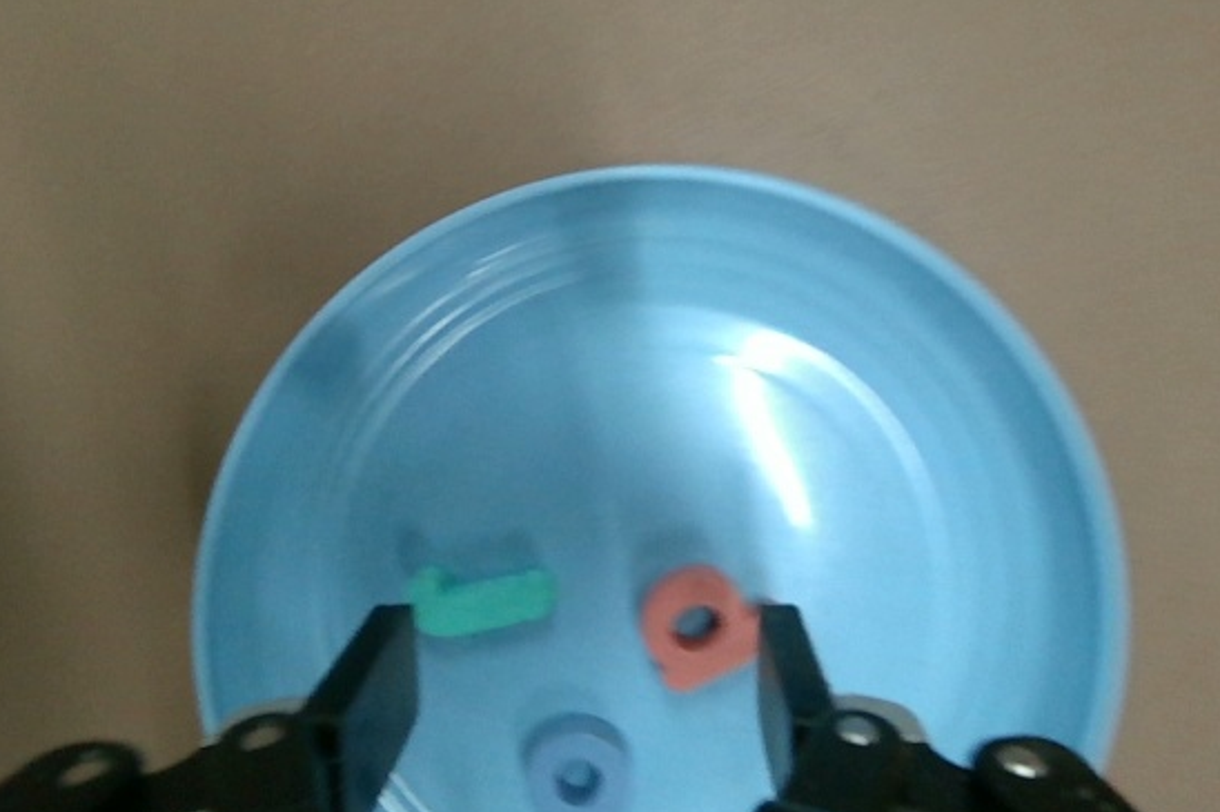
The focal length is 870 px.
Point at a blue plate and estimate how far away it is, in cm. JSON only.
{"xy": [615, 379], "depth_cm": 20.1}
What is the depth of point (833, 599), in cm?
20.5
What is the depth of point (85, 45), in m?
0.200
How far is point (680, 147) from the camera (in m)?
0.205
